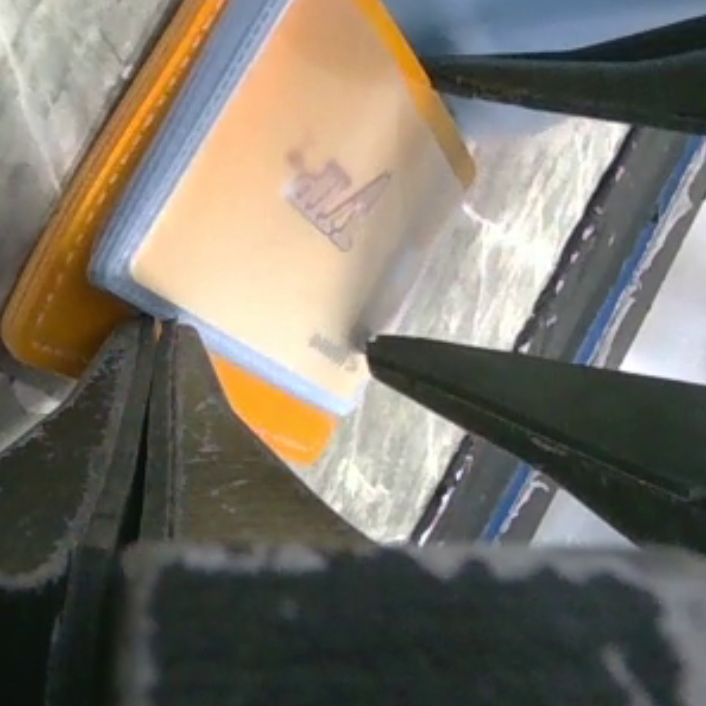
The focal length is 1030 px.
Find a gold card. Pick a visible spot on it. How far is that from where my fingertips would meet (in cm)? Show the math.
Where the fingertips would meet: pixel (161, 341), depth ≈ 14.9 cm
Gold card: pixel (329, 172), depth ≈ 16.2 cm
Forward = object depth - fingertip depth = 16.2 - 14.9 = 1.3 cm
Right of the fingertips ≈ 2.6 cm
Down from the fingertips ≈ -2.5 cm
Straight-line distance = sqrt(forward^2 + right^2 + down^2) = sqrt(1.3^2 + 2.6^2 + (-2.5)^2) = 3.8 cm
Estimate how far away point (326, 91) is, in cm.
15.2
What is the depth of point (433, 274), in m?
0.240
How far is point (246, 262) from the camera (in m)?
0.155
